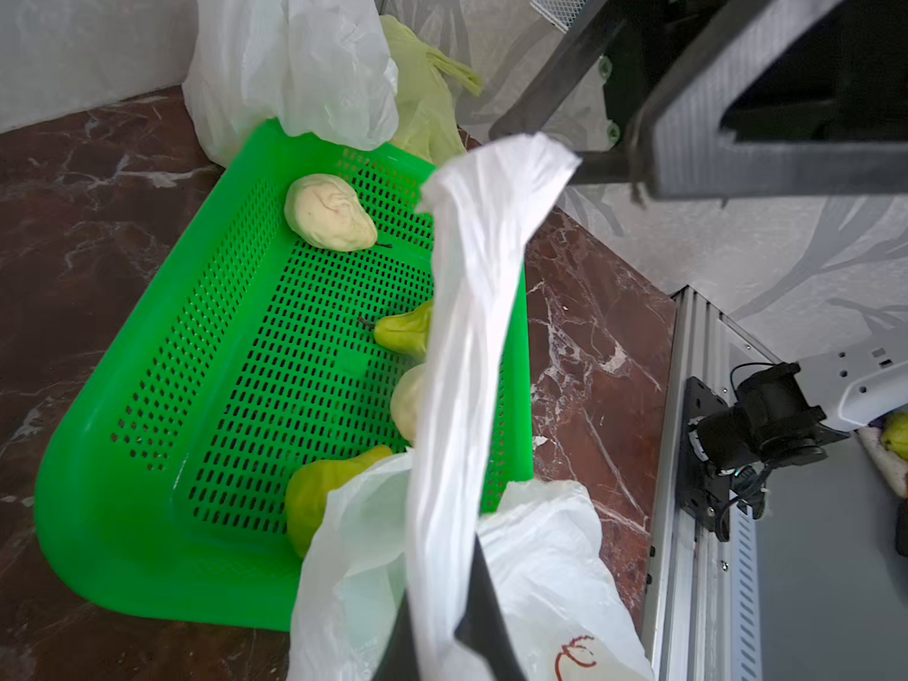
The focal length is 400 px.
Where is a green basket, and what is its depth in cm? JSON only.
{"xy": [244, 378], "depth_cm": 32.3}
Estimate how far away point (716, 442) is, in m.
0.473
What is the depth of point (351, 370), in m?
0.366
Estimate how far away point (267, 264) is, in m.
0.377
